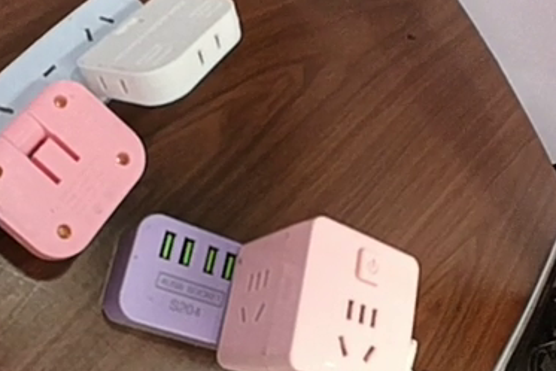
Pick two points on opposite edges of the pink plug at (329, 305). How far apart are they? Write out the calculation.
Physical size ≈ 7.9 cm
Edge pixels: (233, 284), (412, 324)
Size in the image = sqrt((412 - 233)^2 + (324 - 284)^2) = 183 px
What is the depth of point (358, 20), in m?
0.355
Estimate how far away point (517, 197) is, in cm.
43.0
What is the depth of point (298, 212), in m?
0.294
